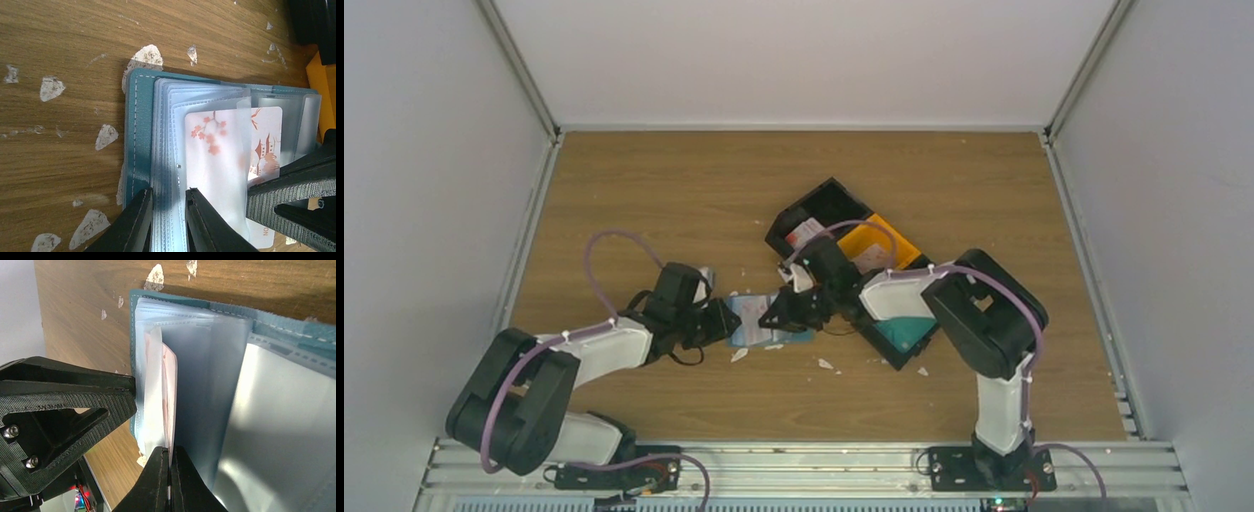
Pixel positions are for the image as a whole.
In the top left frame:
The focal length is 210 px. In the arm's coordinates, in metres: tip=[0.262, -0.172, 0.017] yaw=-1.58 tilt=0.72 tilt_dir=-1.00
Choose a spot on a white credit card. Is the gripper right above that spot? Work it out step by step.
White credit card: at (220, 152)
Going straight down, the gripper lands at: (168, 201)
Error right in the image ≈ 0.030 m
Error up in the image ≈ 0.020 m
Image right, in the arm's axes = (cos(yaw), sin(yaw)) = (cos(-1.58), sin(-1.58)) = (-0.009, -1.000)
Image up, in the arm's axes = (-sin(yaw), cos(yaw)) = (1.000, -0.009)
Move = error right * image right + error up * image up = 0.030 * (-0.009, -1.000) + 0.020 * (1.000, -0.009) = (0.020, -0.030) m
Goal = tip + move = (0.262, -0.172) + (0.020, -0.030) = (0.282, -0.202) m
Distance to move = sqrt(0.020^2 + (-0.030)^2) = 0.036 m
Lined up (within 0.02 m)? 0.036 >= 0.02, so no
